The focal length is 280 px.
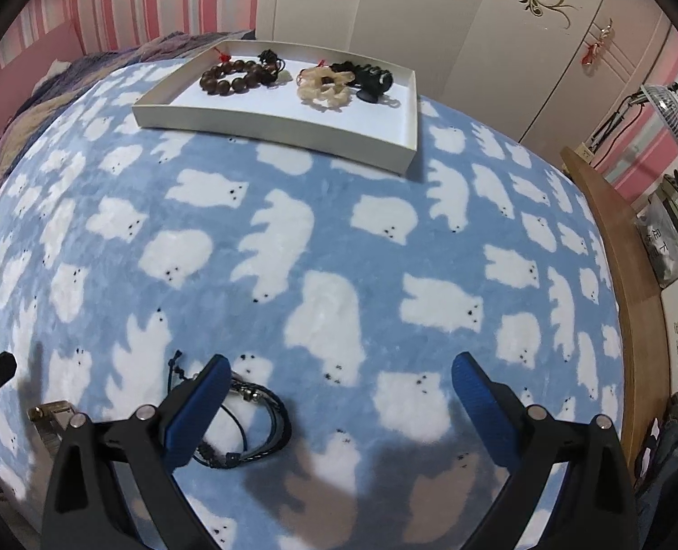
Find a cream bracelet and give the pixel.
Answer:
(323, 86)

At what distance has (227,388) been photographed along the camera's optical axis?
0.102m

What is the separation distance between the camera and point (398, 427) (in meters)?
0.161

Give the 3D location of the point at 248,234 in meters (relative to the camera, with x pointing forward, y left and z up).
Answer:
(0.204, 0.070, 0.031)

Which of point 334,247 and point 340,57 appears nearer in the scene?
point 334,247

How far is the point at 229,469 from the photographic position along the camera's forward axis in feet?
0.431

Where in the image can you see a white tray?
[276, 126]

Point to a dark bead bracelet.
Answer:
[231, 77]

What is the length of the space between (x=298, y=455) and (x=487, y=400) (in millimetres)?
122

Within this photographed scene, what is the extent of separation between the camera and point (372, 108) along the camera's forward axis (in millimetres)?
310

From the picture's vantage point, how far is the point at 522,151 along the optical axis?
0.346 m

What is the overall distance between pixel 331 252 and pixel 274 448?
144 mm

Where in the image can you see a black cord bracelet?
[254, 424]

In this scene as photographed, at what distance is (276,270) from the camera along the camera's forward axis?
19.6cm

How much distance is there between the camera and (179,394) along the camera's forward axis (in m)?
0.076

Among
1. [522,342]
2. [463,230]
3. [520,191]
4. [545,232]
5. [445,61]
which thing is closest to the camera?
[522,342]

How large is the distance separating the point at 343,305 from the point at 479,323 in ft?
0.377

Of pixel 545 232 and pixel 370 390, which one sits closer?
pixel 370 390

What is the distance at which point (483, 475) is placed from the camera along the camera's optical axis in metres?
0.149

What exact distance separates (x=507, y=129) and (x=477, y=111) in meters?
0.157

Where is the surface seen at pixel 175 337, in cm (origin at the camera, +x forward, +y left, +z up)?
(16.1, 11.1, -4.2)

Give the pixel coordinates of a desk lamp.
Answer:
(663, 101)
